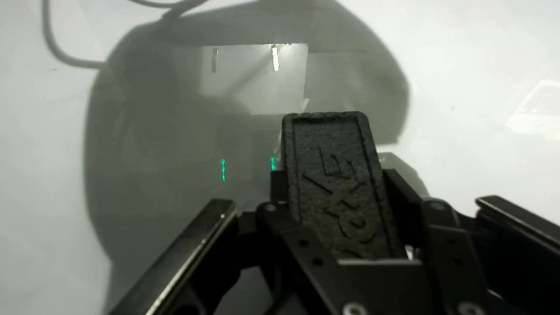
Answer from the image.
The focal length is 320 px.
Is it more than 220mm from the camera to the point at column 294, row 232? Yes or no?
no
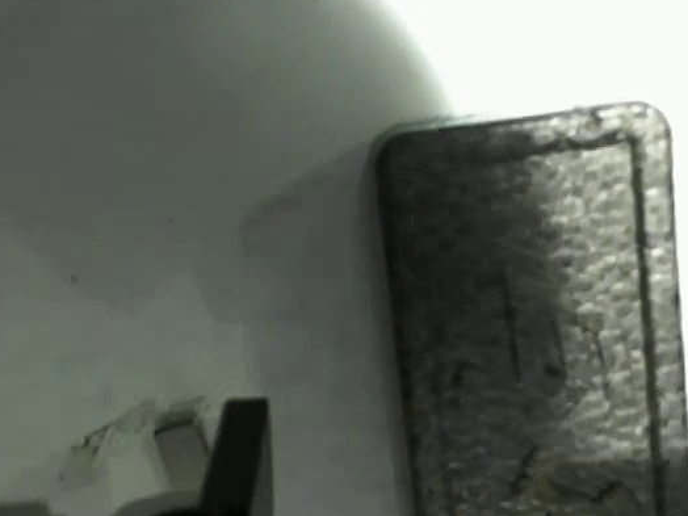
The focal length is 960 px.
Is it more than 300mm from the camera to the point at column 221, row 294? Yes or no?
no
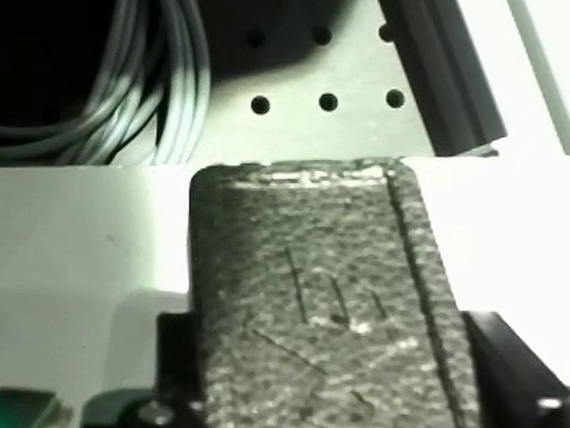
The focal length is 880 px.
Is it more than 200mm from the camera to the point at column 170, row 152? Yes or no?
yes
